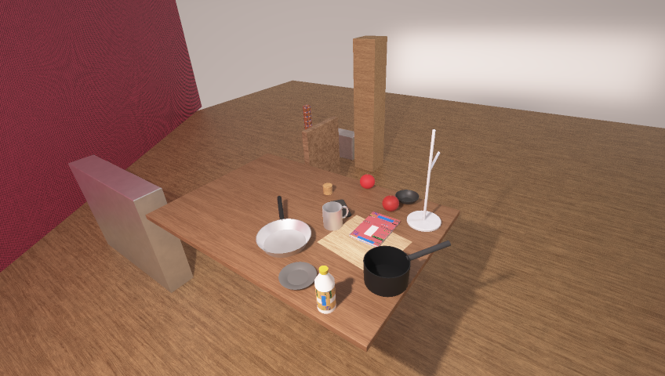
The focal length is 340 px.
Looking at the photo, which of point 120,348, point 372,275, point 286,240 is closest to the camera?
point 372,275

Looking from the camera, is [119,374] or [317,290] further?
[119,374]

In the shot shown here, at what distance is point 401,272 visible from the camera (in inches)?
50.59

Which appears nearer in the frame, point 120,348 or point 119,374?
point 119,374

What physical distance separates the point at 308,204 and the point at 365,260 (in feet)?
1.88

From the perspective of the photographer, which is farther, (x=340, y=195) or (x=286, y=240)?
(x=340, y=195)

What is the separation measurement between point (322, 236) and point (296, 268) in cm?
22.2

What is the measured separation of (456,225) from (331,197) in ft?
4.28

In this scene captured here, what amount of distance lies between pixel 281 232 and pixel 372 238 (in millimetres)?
420

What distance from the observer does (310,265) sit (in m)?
1.33

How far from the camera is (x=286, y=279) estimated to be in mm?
1283

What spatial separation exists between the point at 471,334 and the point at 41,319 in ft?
8.23

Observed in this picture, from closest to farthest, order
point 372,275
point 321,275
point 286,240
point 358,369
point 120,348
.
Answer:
1. point 321,275
2. point 372,275
3. point 286,240
4. point 358,369
5. point 120,348

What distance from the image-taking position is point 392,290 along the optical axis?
1.18m

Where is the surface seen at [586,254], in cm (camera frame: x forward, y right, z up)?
(227.8, 172.5, -45.6)

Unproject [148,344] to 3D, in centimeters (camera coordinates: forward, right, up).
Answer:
(184.2, -101.1, -86.0)

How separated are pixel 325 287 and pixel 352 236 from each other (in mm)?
433

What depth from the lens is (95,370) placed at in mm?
1723

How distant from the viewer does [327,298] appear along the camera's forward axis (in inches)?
43.61

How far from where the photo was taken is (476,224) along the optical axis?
2623 mm

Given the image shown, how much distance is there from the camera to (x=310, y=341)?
1.81 meters

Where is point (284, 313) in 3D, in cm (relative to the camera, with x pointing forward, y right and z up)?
(197.6, -28.4, -74.2)

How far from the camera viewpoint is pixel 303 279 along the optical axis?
1281mm
